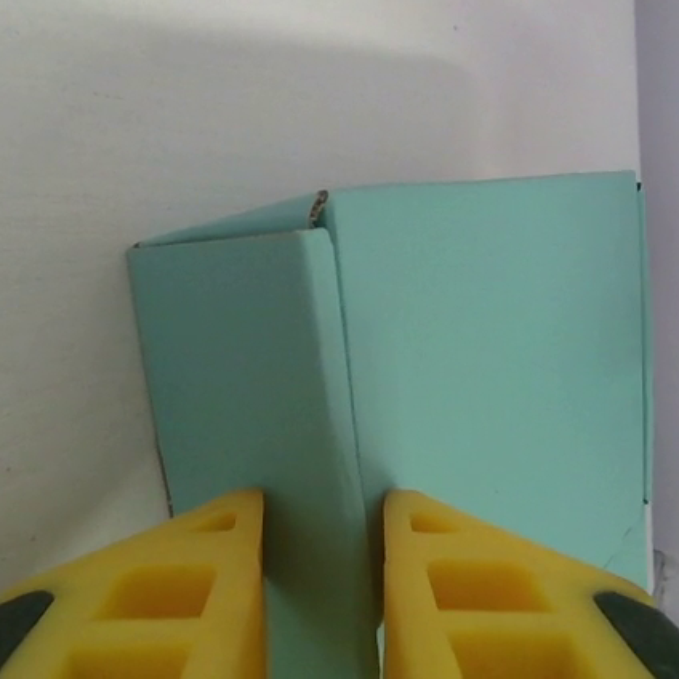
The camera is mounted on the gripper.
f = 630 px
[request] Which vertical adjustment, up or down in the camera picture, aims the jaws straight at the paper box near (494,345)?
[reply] Nudge it up.
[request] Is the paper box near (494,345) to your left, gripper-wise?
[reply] no
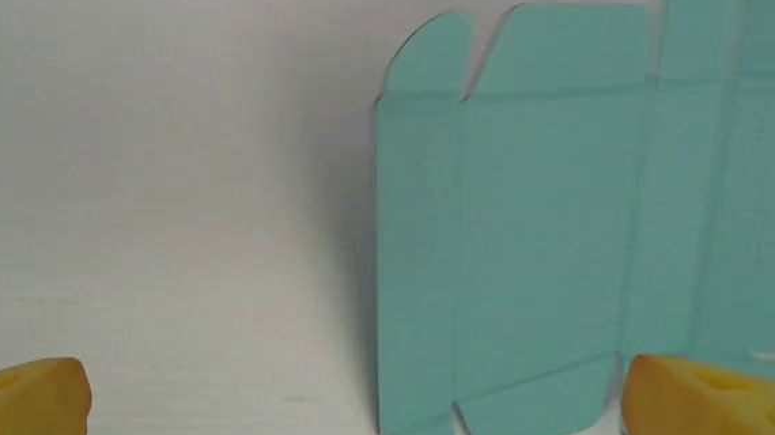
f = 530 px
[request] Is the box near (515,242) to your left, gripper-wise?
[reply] no
